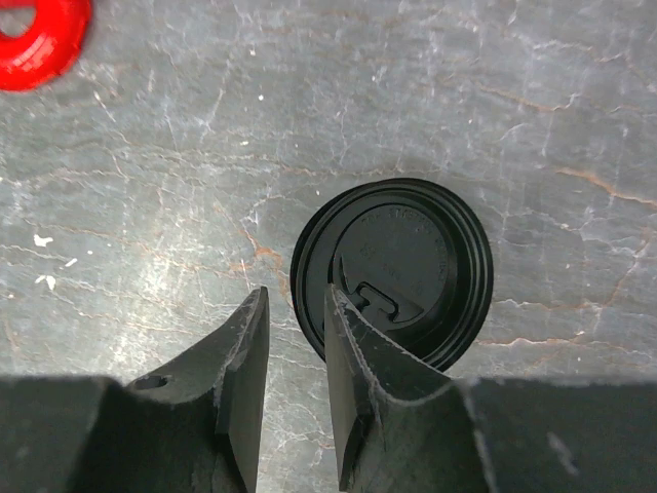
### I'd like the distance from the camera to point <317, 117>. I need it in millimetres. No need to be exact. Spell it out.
Two hundred fifty millimetres

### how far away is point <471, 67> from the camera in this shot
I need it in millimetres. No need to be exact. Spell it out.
Two hundred forty-nine millimetres

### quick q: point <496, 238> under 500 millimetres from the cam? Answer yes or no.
Yes

